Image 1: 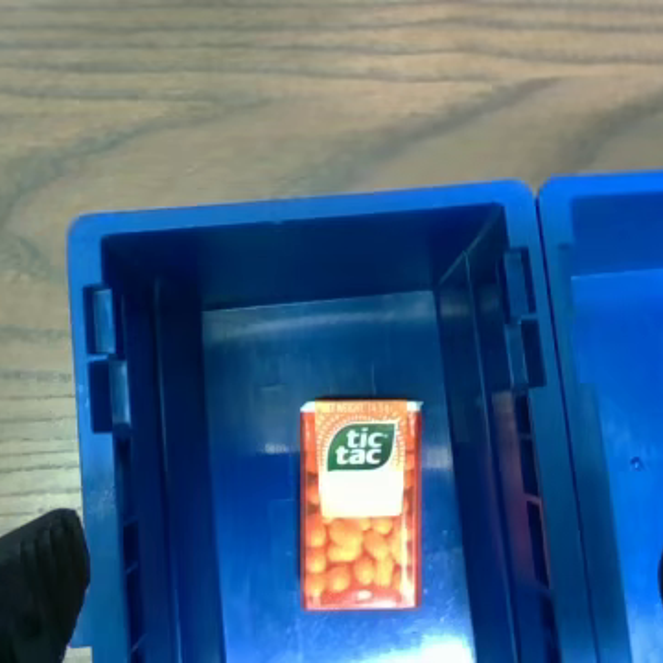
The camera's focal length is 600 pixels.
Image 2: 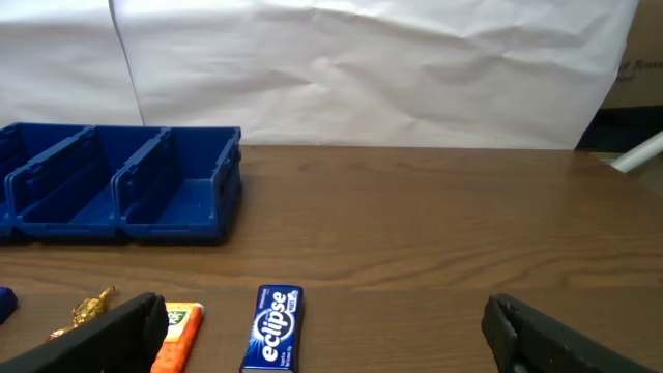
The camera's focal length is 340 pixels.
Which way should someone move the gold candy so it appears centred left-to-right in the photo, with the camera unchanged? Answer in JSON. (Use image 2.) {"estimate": "right"}
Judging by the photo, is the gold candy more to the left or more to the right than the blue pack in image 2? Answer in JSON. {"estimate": "left"}
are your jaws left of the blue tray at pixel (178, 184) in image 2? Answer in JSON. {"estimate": false}
